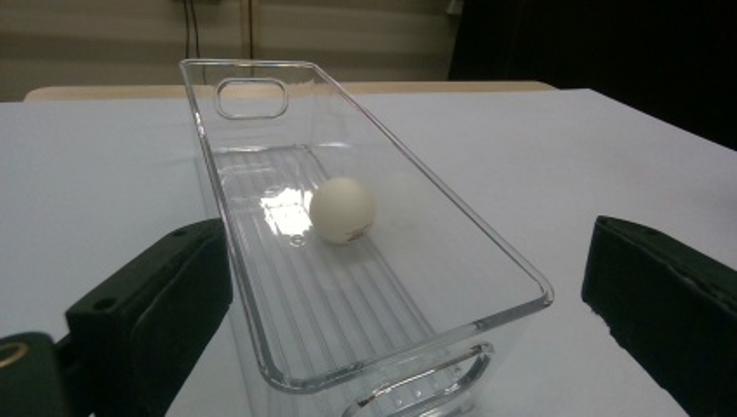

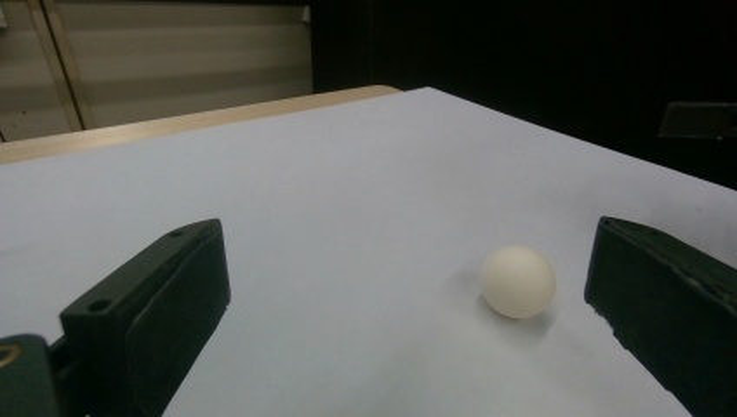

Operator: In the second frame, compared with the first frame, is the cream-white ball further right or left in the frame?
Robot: right
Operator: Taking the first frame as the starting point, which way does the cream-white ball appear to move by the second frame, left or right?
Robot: right
